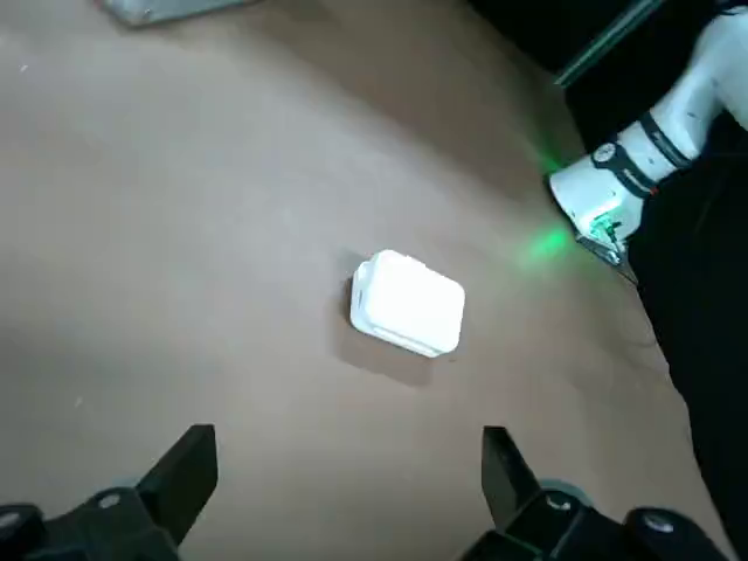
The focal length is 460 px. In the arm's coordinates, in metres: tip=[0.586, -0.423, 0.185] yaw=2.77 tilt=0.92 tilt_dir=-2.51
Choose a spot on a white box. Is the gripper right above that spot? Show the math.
White box: at (406, 303)
Where the gripper would land: (196, 505)
Offset right in the picture ≈ 0.136 m
Offset up in the picture ≈ 0.179 m
Picture right, in the arm's axes = (cos(yaw), sin(yaw)) = (cos(2.77), sin(2.77)) = (-0.932, 0.363)
Picture up, in the arm's axes = (-sin(yaw), cos(yaw)) = (-0.363, -0.932)
Move = offset right · picture right + offset up · picture up = 0.136 · (-0.932, 0.363) + 0.179 · (-0.363, -0.932) = (-0.192, -0.117) m
New position = tip + move = (0.586, -0.423) + (-0.192, -0.117) = (0.394, -0.540) m
Length of the move = √((-0.192)² + (-0.117)²) = 0.225 m
Lined up (within 0.02 m)? 0.225 ≥ 0.02, so no
